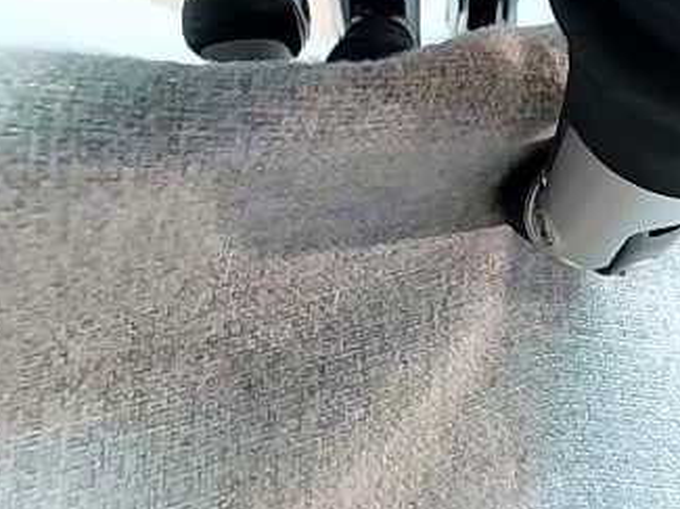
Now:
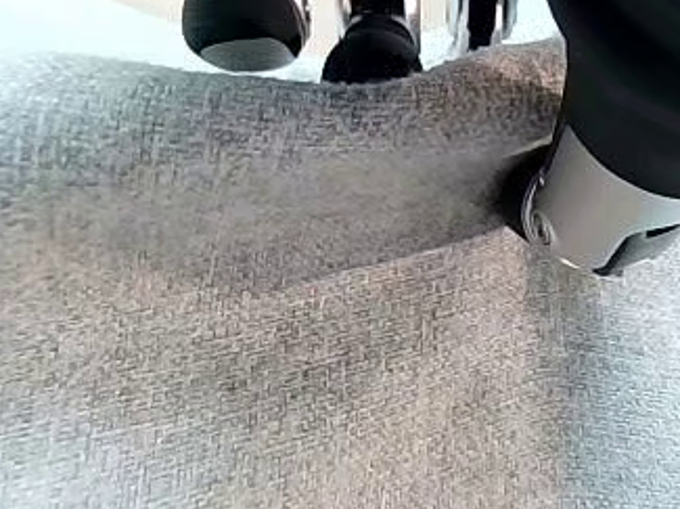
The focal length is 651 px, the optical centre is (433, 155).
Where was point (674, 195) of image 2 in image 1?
on the gripper
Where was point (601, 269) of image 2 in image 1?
on the gripper
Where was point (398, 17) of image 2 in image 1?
on the gripper
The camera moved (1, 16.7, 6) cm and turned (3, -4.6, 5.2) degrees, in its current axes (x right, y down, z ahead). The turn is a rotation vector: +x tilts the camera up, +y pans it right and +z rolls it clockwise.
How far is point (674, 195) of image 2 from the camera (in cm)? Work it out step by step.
In image 1: it moves with the camera, so can't triangulate
Estimated depth ≈ 8.9 cm
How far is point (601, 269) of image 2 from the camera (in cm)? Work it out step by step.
In image 1: it moves with the camera, so can't triangulate
Estimated depth ≈ 10.9 cm
